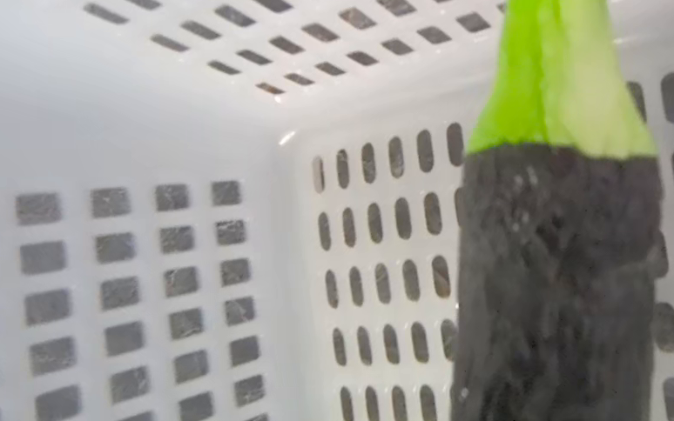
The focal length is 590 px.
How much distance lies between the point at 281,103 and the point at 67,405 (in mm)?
85

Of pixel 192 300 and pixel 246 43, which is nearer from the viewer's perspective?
pixel 246 43

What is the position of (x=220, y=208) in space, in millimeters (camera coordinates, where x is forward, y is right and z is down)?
(191, -30, -1)

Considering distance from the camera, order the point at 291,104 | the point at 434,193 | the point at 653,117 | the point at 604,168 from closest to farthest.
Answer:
the point at 604,168 → the point at 653,117 → the point at 434,193 → the point at 291,104

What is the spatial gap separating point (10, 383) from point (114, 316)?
0.074 feet

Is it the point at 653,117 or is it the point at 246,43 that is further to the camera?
the point at 246,43

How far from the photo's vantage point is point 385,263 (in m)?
0.165

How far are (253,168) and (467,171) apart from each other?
0.125 metres

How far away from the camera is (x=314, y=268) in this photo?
0.602 ft

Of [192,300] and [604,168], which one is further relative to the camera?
[192,300]

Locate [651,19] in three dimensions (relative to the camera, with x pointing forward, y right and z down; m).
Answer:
(0.112, 0.067, -0.039)

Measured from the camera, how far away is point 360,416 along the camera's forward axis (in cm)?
17.7

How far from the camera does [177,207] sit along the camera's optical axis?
7.33 inches

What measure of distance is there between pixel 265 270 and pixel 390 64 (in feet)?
0.240

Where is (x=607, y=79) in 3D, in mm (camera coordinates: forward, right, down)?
(66, 33, -15)

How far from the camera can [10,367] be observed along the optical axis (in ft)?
0.533

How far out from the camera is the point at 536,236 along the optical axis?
66 mm

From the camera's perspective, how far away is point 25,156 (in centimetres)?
16.7

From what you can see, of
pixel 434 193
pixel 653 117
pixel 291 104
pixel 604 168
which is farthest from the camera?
pixel 291 104

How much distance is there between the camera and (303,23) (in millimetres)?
145

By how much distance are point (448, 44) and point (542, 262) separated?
89mm

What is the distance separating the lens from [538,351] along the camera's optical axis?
6.5 centimetres
